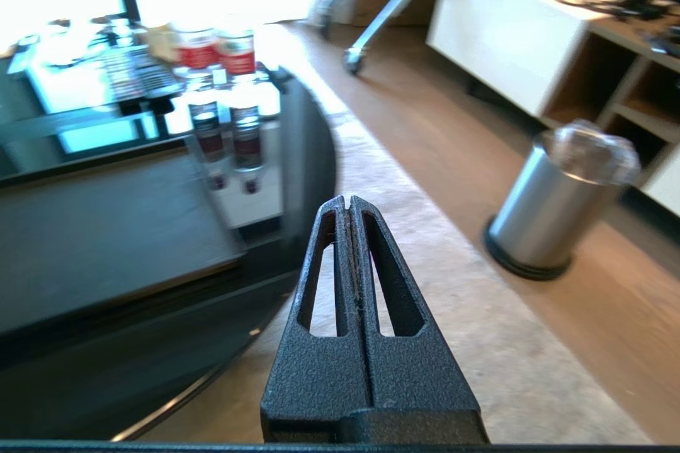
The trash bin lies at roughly eighty-nine centimetres from the camera.
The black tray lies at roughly forty-seven centimetres from the camera.
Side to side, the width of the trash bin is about nineteen centimetres.
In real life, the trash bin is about thirty-seven centimetres long.
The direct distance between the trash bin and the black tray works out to ninety-three centimetres.
